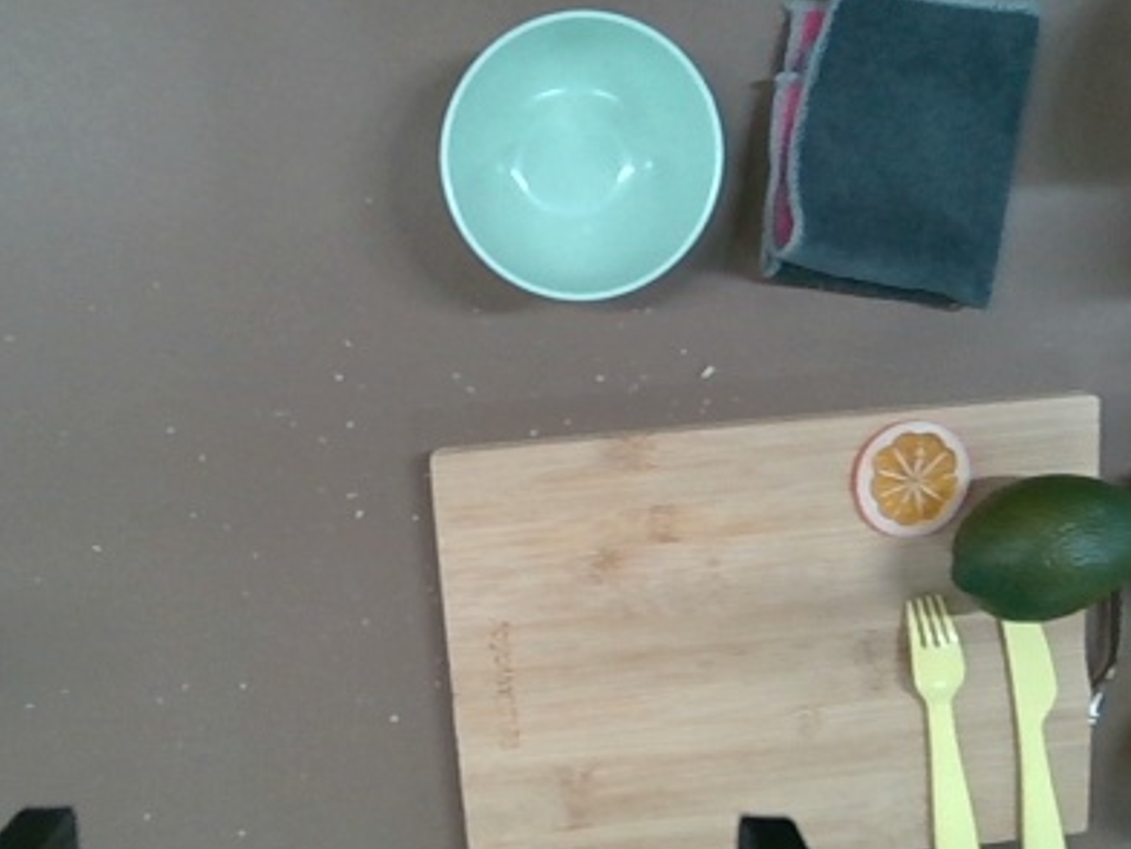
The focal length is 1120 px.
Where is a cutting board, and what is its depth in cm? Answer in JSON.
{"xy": [673, 602], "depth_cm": 55.5}
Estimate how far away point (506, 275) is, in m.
0.484
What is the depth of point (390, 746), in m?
0.581
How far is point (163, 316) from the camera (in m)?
0.535
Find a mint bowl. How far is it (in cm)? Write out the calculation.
Pixel: (584, 125)
Edge pixels: (479, 257), (683, 53)
Size in pixels = sqrt((683 - 479)^2 + (257 - 53)^2) = 288 px
Actual size: about 12.1 cm
Depth = focal length * actual size / size in pixels = 1120 * 12.1 / 288 = 47.1 cm
